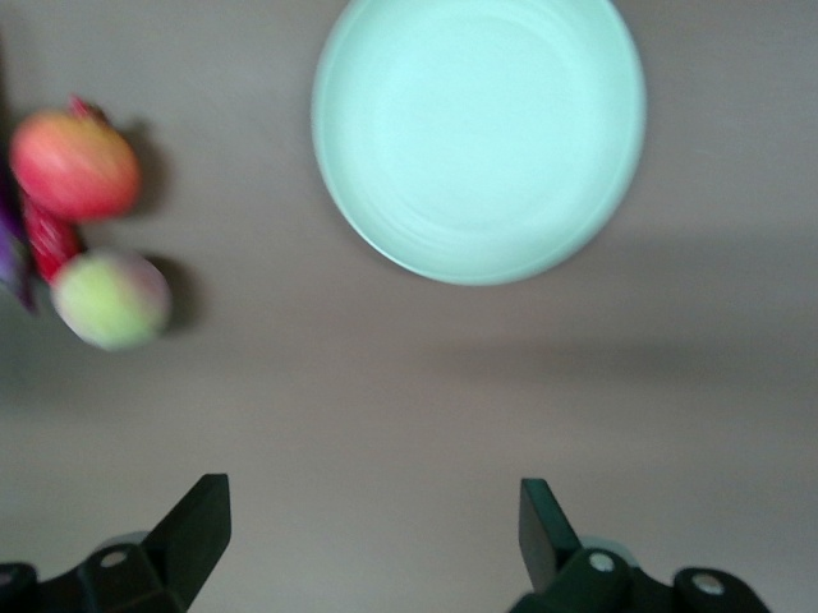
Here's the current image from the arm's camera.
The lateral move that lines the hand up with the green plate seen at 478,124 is 6cm to the right.
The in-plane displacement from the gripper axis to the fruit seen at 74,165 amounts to 24cm to the left and 14cm up.
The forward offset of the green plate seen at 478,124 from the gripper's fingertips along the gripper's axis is 22cm.
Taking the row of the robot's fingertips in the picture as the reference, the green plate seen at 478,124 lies above it.
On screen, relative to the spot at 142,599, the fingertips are higher.
